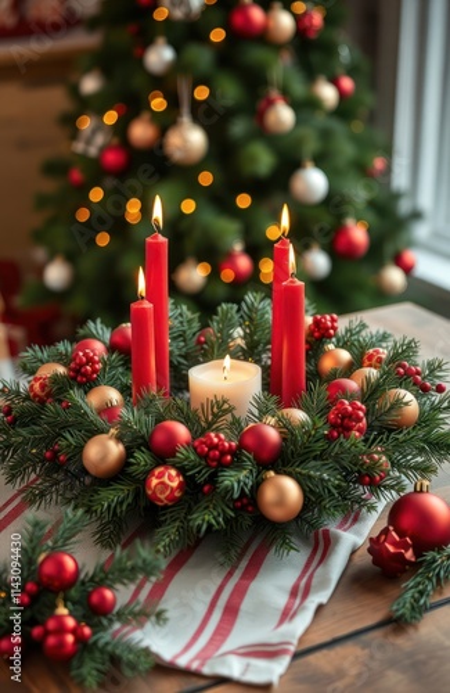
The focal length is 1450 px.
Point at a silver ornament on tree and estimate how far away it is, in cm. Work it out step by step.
Pixel: (184, 132)
Edge pixels: (184, 78), (184, 165)
Size in the image = 165 - 78 = 87 px
True size ≈ 14.9 cm
Depth = focal length · true size / size in the image = 1450 · 14.9 / 87 = 248.3 cm
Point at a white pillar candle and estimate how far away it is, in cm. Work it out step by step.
Pixel: (225, 384)
Edge pixels: (190, 384), (261, 383)
Size in the image = √((261 - 190)² + (384 - 383)²) = 71 px
True size ≈ 6.7 cm
Depth = focal length · true size / size in the image = 1450 · 6.7 / 71 = 136.8 cm
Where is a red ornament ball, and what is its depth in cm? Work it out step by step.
Pixel: (262, 442)
Edge pixels: (244, 430), (279, 456)
Size in the image = √((279 - 244)² + (456 - 430)²) = 44 px
True size ≈ 3.8 cm
Depth = focal length · true size / size in the image = 1450 · 3.8 / 44 = 125.2 cm
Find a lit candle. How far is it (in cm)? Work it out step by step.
Pixel: (159, 295)
Edge pixels: (155, 197), (165, 395)
Size in the image = √((165 - 155)² + (395 - 197)²) = 198 px
True size ≈ 18.7 cm
Depth = focal length · true size / size in the image = 1450 · 18.7 / 198 = 136.9 cm
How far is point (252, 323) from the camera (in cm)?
155.0
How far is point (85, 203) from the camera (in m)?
2.71
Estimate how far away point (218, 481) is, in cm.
127.2
